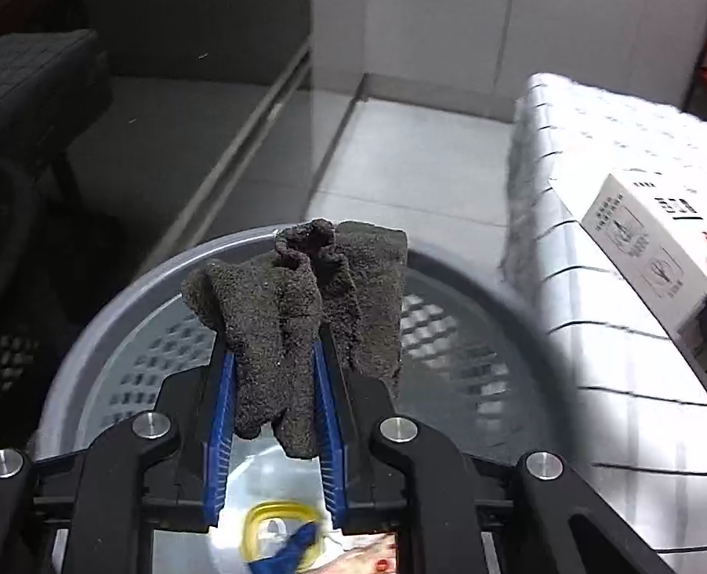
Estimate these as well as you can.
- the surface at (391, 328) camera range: 0.13 m
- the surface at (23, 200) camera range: 0.21 m
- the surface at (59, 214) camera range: 0.25 m
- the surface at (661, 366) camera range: 0.26 m
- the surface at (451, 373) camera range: 0.32 m
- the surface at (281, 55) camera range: 0.53 m
